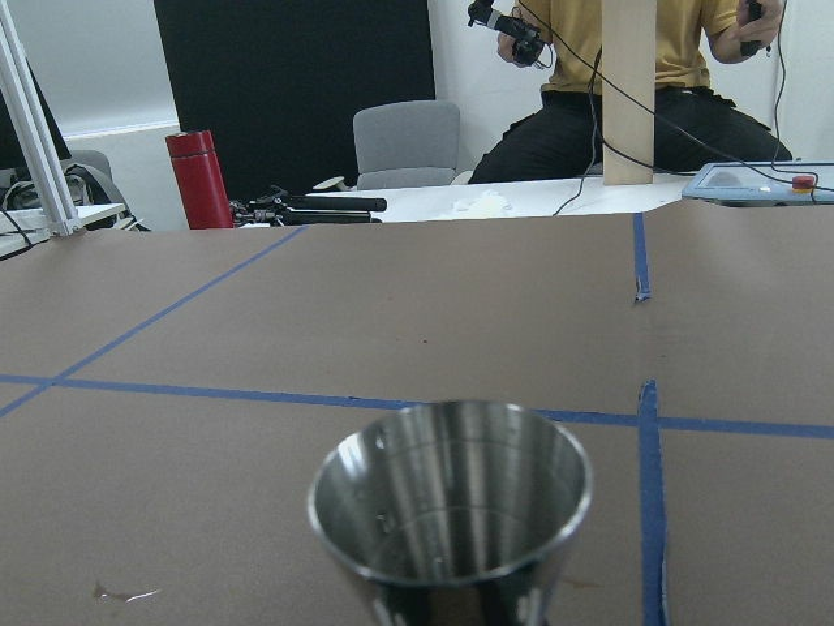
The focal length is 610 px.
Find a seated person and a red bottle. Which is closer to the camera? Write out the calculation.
Seated person: pixel (678, 55), depth: about 148.7 cm
Red bottle: pixel (196, 176), depth: about 86.6 cm
Comparison: 86.6 < 148.7
Closer: red bottle
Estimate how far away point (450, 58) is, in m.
2.406
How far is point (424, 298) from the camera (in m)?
0.502
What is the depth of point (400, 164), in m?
2.381
